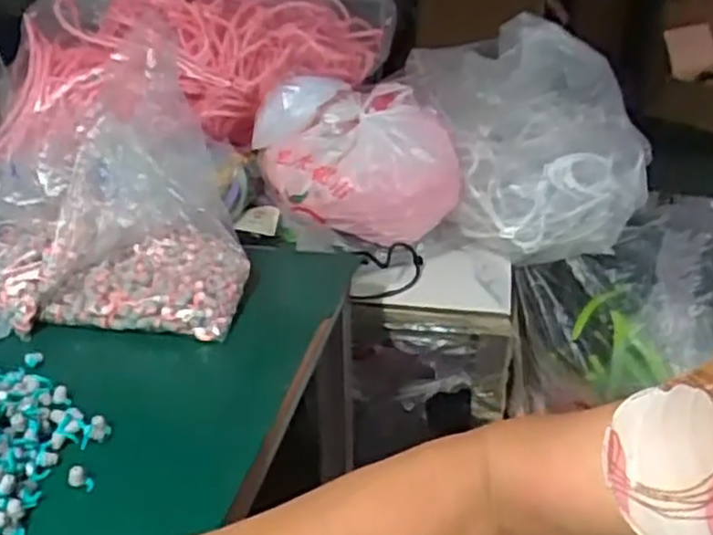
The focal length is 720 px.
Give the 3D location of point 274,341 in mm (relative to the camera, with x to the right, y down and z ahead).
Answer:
(-104, 94, 909)

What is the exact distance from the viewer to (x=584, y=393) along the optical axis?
3.229ft

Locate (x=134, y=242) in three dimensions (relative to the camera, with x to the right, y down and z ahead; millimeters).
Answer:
(-229, -26, 738)

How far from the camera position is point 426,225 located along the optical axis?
946mm

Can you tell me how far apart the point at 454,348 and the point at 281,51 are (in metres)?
0.467

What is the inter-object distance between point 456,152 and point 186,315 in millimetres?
483

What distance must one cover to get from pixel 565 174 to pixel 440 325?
25.6 cm

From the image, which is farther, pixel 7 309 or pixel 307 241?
pixel 307 241

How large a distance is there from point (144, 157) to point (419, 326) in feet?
1.260

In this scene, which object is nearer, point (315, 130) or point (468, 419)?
point (315, 130)

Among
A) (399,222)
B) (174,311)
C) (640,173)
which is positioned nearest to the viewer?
(174,311)

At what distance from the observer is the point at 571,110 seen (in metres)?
0.973

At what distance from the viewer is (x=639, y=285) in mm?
915

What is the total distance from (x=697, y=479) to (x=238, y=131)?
0.815 metres

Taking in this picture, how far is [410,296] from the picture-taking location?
0.887 metres

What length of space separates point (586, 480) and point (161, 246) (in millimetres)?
528

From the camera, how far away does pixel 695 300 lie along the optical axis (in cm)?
91.0

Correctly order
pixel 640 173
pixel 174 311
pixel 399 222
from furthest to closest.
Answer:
pixel 640 173
pixel 399 222
pixel 174 311

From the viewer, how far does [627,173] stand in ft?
3.245

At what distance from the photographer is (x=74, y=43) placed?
895 millimetres

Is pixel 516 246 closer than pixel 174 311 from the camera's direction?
No

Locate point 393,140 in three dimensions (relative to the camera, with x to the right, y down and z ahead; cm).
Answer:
(4.5, -15.8, 89.3)

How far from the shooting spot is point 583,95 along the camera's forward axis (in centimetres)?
97.2
